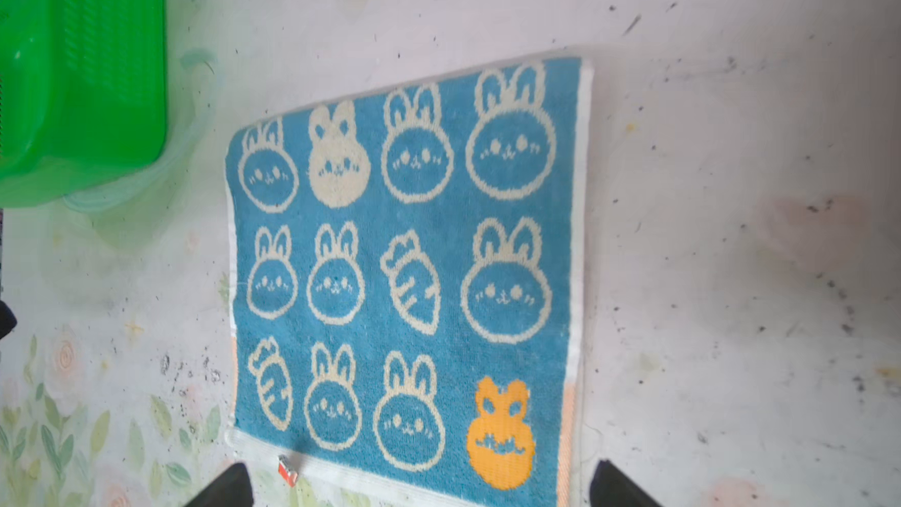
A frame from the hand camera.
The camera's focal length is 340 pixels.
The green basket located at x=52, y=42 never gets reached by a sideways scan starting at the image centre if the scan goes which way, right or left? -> Right
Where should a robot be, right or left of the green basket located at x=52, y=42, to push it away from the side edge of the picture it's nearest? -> Left
